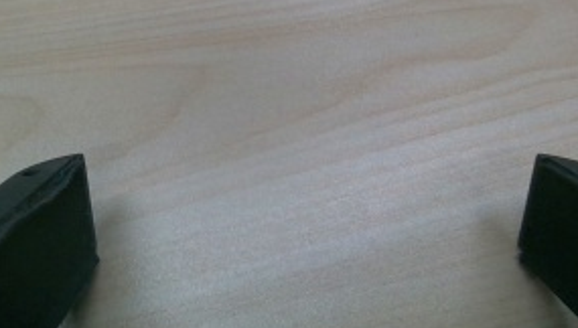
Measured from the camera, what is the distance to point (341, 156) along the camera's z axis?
0.358 ft

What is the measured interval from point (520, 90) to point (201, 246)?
3.64 inches

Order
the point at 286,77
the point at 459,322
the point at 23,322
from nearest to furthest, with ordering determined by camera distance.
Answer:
the point at 23,322 < the point at 459,322 < the point at 286,77

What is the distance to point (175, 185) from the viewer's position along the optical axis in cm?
10.3

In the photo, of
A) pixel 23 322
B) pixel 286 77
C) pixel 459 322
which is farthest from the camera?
pixel 286 77

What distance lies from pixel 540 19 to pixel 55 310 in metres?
0.143

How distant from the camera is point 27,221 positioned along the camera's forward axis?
0.060 meters

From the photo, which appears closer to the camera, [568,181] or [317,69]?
[568,181]

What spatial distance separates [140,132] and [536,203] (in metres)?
0.088

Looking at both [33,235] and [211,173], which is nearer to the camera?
[33,235]

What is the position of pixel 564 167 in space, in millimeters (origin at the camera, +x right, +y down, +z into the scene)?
(48, 0, 80)

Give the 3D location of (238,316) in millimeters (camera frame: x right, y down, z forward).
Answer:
(-11, 32, 92)

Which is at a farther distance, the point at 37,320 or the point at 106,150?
the point at 106,150

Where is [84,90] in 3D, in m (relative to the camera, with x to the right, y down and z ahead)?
(-0.054, -0.020, 0.113)

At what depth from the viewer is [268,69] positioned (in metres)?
0.118

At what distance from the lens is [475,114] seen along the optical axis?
117 millimetres

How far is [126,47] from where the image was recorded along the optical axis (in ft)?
0.391

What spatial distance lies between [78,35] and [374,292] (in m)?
0.104

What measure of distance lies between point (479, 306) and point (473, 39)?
0.073 metres

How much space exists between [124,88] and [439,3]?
0.094 m

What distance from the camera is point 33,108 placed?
11.0 centimetres

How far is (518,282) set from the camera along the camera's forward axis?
0.325 feet

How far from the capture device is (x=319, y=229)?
0.332ft
